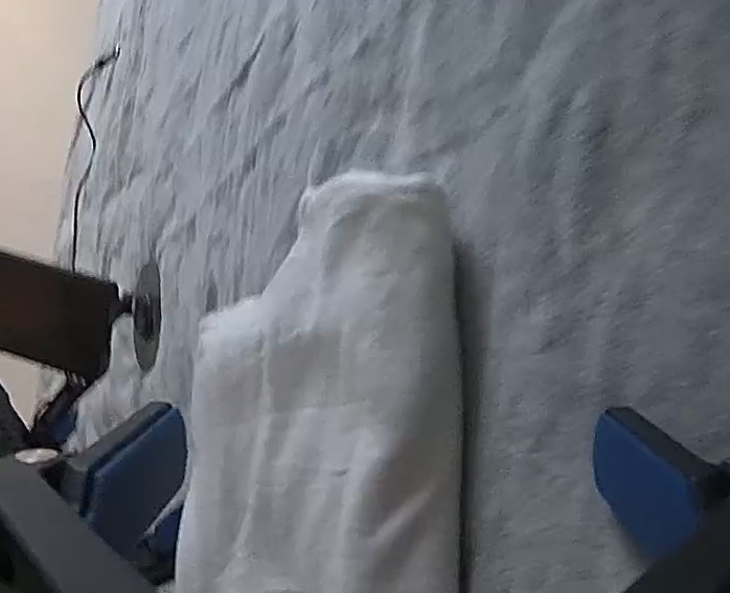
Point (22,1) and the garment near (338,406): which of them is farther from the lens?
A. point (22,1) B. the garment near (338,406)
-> A
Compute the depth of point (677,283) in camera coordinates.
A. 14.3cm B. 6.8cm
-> A
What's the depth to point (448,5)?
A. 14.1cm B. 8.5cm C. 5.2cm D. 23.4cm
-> D
